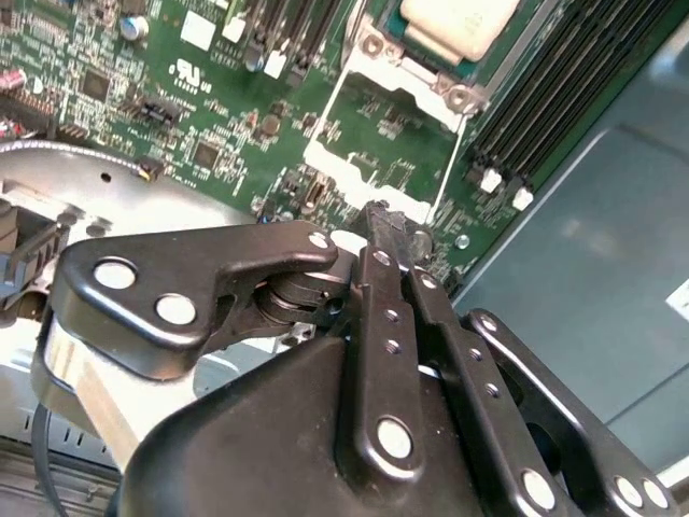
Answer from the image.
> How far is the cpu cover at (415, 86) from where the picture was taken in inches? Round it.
8
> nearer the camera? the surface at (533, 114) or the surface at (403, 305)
surface at (403, 305)
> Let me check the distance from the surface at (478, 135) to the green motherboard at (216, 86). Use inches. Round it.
5
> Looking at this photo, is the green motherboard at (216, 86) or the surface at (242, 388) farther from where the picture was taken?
green motherboard at (216, 86)
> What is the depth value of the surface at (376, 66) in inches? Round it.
7
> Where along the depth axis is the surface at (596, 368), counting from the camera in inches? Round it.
6
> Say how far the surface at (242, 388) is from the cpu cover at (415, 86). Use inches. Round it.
7
